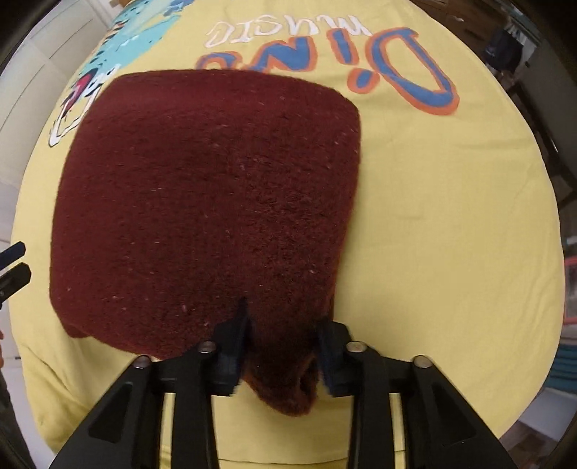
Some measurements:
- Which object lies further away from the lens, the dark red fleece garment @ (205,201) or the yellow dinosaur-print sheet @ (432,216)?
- The yellow dinosaur-print sheet
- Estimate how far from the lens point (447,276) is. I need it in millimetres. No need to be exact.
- 148 millimetres
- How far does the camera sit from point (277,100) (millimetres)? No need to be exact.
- 124 millimetres
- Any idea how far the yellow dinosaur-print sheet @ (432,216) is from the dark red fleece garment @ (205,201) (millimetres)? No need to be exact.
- 172 millimetres
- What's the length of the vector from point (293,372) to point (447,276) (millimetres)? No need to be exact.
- 144 millimetres
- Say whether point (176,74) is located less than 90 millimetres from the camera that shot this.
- No
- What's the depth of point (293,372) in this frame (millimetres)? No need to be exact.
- 100 millimetres
